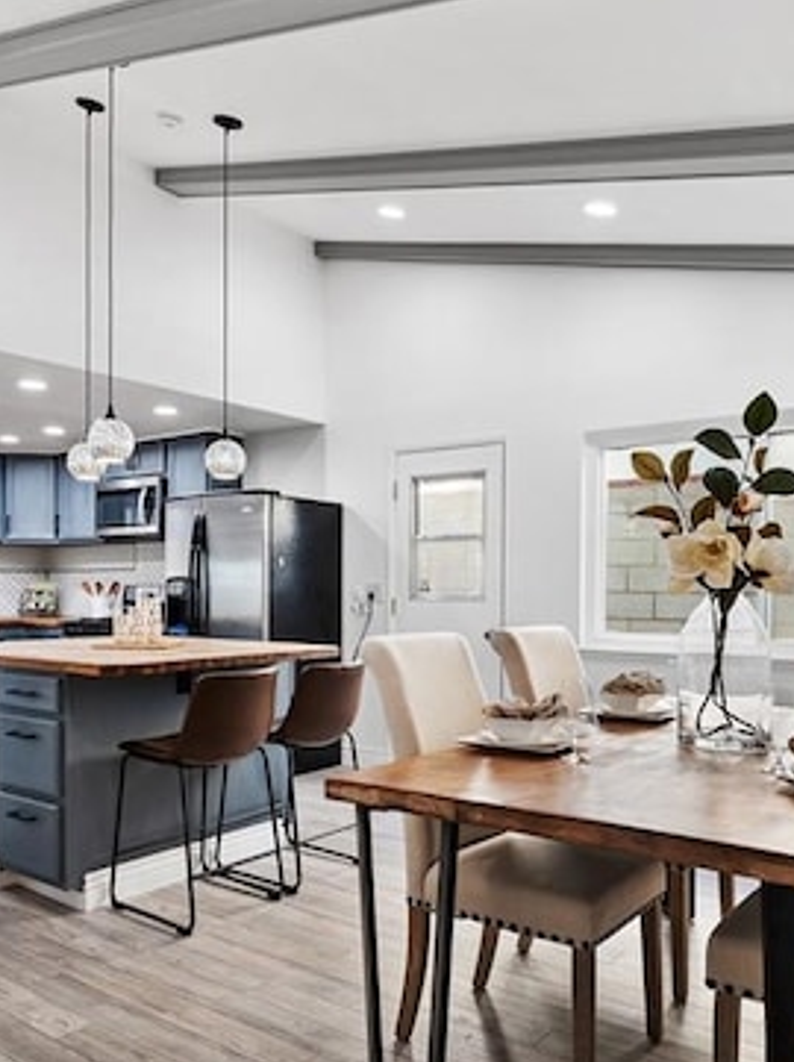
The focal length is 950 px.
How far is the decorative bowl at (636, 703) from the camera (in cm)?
281.6
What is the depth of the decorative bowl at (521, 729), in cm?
220.1
